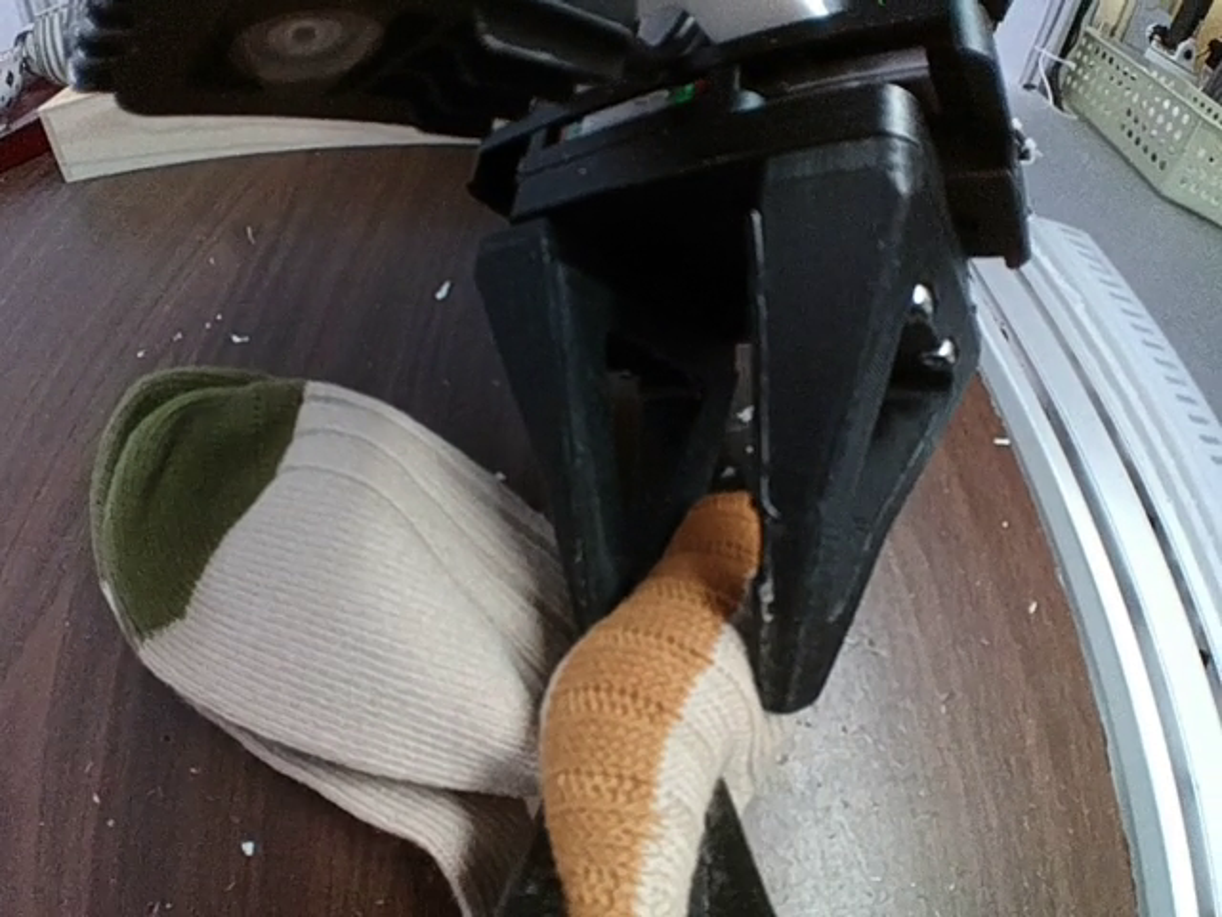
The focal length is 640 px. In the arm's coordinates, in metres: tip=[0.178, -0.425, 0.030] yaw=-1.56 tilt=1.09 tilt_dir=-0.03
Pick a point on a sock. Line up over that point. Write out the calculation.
Sock: at (652, 707)
Where the gripper would land: (634, 805)
Error right in the picture ≈ 0.000 m
Error up in the picture ≈ 0.009 m
Picture right, in the arm's axes = (cos(yaw), sin(yaw)) = (cos(-1.56), sin(-1.56)) = (0.011, -1.000)
Picture up, in the arm's axes = (-sin(yaw), cos(yaw)) = (1.000, 0.011)
Move = error right × picture right + error up × picture up = 0.000 × (0.011, -1.000) + 0.009 × (1.000, 0.011) = (0.009, 0.000) m
New position = tip + move = (0.178, -0.425) + (0.009, 0.000) = (0.187, -0.425) m
Length of the move = √(0.009² + 0.000²) = 0.009 m
Lined up before moving (within 0.02 m)? 0.009 < 0.02, so yes
